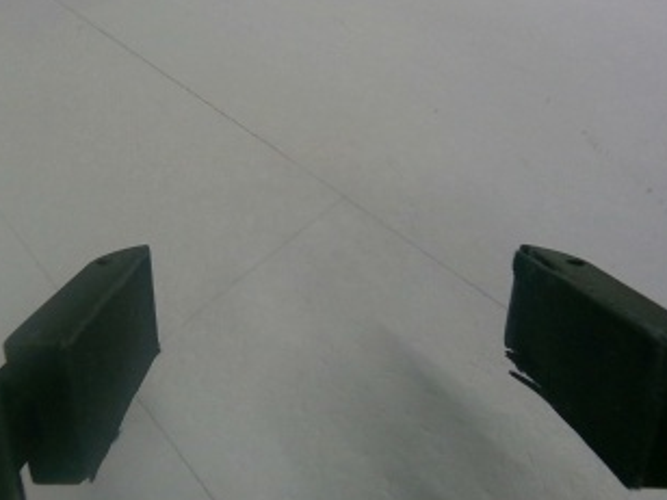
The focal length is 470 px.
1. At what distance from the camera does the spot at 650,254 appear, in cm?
Around 16.0 cm.
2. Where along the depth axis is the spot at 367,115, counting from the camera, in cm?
Roughly 19.9 cm.
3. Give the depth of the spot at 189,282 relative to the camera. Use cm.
That's 14.8 cm.
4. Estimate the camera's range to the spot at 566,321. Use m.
0.083 m or so.
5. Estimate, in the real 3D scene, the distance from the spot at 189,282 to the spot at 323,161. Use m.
Estimated: 0.070 m.
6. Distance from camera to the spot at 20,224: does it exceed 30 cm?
no
